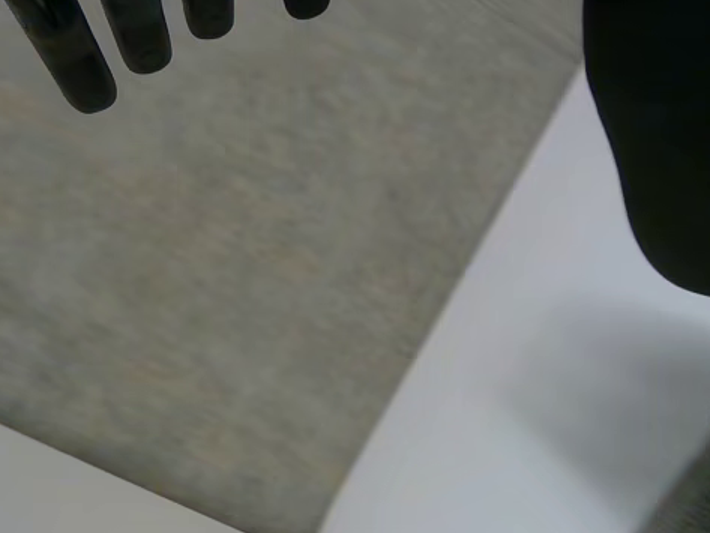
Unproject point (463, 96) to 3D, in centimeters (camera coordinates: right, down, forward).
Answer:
(10.1, -16.0, 55.5)

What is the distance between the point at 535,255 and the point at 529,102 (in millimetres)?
179

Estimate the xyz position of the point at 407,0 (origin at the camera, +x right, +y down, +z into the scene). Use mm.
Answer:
(48, -243, 531)

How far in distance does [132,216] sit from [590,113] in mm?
409

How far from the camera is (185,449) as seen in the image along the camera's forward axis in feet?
1.867

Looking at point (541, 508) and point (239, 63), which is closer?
point (541, 508)

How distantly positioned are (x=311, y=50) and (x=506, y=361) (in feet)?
1.037

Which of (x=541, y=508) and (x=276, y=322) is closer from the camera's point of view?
(x=541, y=508)

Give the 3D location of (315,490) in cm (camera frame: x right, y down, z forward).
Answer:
(-4.0, 22.4, 59.7)

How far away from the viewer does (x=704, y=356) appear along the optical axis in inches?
10.88

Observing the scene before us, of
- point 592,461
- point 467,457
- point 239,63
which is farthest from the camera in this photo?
point 239,63

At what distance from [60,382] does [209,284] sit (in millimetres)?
166

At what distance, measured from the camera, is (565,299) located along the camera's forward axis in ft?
1.312

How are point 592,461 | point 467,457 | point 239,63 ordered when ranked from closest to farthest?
point 592,461, point 467,457, point 239,63

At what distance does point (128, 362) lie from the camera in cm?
54.5

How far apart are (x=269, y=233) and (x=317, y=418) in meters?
0.189

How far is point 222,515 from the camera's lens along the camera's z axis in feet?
1.919

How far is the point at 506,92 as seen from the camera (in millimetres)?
561

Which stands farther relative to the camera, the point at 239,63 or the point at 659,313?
the point at 239,63

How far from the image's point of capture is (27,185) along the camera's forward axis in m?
0.504

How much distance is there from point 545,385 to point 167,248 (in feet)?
1.125

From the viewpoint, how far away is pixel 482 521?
1.206 feet

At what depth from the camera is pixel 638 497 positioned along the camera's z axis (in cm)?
27.1
